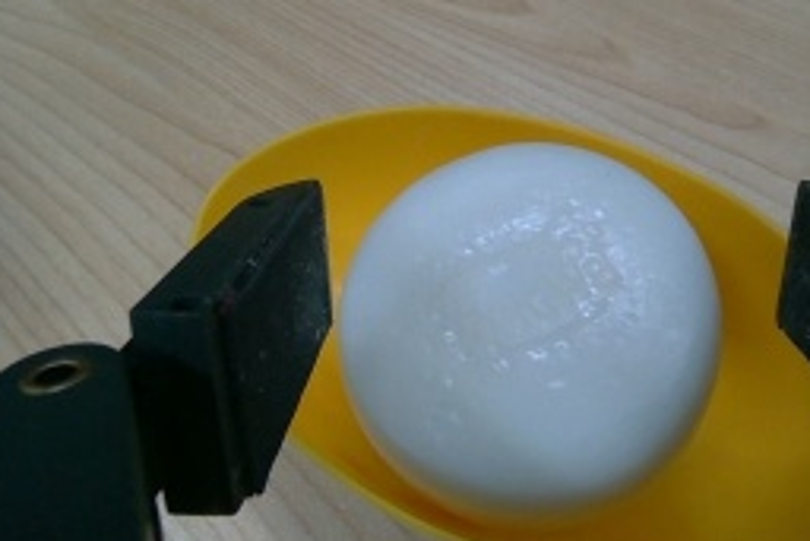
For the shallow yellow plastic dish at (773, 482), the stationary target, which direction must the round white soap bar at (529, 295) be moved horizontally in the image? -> Right
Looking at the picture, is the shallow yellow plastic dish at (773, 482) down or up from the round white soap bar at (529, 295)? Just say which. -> Down
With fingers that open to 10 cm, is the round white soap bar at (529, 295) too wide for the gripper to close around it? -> No
